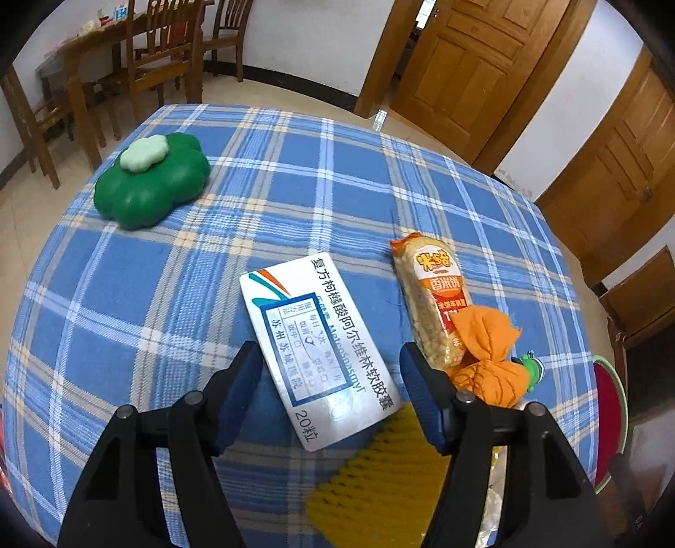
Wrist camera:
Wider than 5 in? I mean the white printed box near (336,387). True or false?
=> false
